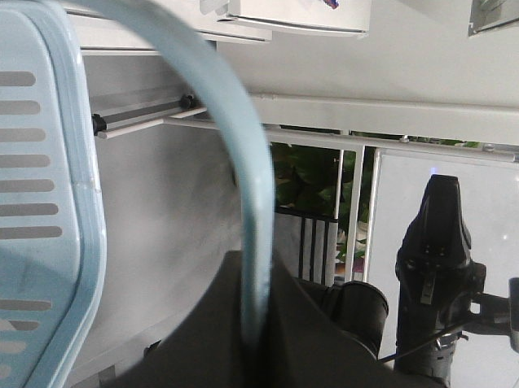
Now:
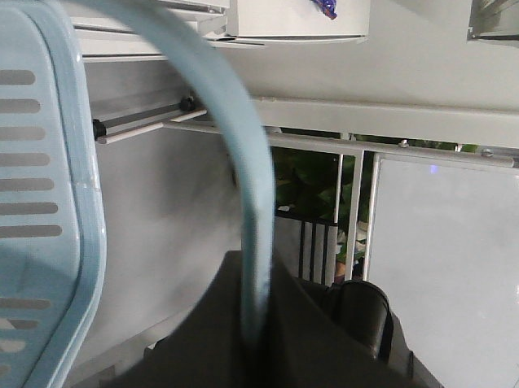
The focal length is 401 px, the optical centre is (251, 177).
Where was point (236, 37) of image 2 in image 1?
[238, 18]
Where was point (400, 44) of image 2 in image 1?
[401, 40]
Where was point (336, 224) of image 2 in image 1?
[336, 220]
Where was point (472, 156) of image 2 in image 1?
[473, 151]
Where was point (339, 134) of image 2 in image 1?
[339, 131]
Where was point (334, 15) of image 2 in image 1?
[335, 5]
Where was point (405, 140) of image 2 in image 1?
[406, 135]
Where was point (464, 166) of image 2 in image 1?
[465, 161]
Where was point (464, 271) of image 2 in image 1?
hidden
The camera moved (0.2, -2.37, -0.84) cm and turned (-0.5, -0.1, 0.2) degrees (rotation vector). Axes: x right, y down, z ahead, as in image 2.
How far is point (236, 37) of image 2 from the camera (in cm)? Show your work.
Same point in image 1: (238, 18)
Lens distortion: small
With the camera's turn undone = (238, 18) rotated by (0.5, 0.1, -0.2) degrees = (238, 14)
Parallax in y = 14 - 37 = -23 px
Pixels from centre = 14 - 177 = -163 px
Depth = (focal length * move down - pixels from centre * move ahead) / parallax = (401 * (-2.37) - (-163) * (-0.84)) / (-23) = (-950.37 - 136.92) / (-23) = -1087.29 / (-23) = 47.3 cm
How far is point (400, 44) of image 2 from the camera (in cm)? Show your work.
Same point in image 1: (401, 40)
Lens distortion: small
With the camera's turn undone = (401, 40) rotated by (0.5, 0.1, -0.2) degrees = (402, 35)
Parallax in y = 35 - 44 = -9 px, too small to triangulate
Depth by eye ~ 133.9 cm
